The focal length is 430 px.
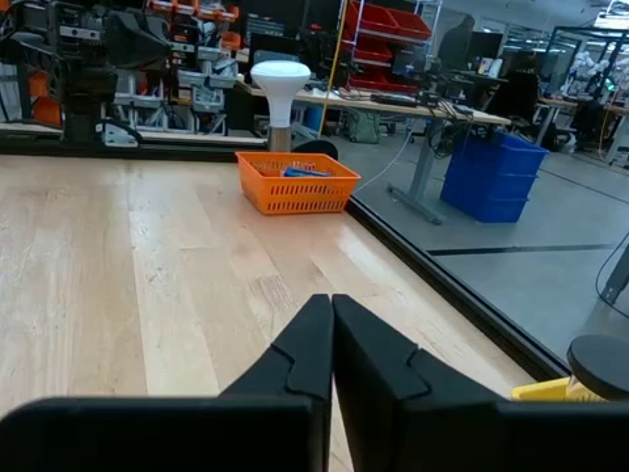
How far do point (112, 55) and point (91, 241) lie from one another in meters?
0.225

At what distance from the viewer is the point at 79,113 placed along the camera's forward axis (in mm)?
621

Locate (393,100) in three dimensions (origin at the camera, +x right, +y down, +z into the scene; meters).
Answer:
(0.498, -0.858, 2.723)

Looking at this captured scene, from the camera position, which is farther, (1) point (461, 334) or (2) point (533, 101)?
(2) point (533, 101)

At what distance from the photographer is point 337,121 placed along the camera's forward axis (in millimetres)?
4480

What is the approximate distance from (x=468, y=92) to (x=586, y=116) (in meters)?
2.480

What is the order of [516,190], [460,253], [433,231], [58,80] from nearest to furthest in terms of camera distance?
[58,80]
[460,253]
[433,231]
[516,190]

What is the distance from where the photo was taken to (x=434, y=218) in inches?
122.37

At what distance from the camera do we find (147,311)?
1.133 feet

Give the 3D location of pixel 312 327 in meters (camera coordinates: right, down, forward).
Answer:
(0.000, 0.018, 0.083)

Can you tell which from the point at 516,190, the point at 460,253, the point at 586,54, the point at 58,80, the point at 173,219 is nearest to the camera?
the point at 173,219

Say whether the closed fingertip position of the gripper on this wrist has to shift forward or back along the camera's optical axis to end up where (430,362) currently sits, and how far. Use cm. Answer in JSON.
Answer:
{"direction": "back", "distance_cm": 4.0}

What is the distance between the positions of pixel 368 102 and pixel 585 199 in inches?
120.13

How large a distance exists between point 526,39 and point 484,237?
2.838 metres

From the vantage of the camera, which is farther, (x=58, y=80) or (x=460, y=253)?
(x=460, y=253)

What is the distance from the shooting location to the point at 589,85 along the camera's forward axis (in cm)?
474.2

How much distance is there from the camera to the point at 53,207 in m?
0.477

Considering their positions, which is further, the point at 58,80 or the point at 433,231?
the point at 433,231

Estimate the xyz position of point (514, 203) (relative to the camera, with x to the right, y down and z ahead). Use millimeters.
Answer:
(1496, -241, 3275)

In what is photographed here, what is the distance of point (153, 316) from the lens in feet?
1.116

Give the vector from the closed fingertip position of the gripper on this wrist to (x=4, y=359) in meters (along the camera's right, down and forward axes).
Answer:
(-0.213, 0.065, 0.161)

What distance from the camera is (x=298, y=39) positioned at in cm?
253.5

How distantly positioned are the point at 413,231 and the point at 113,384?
2.756 m

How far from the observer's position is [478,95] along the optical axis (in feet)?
11.172

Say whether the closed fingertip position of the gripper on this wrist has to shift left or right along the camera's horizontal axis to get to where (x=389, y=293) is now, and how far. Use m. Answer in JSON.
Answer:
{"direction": "right", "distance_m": 0.073}

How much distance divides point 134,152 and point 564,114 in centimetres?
556.3

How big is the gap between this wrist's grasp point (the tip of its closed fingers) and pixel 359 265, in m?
0.380
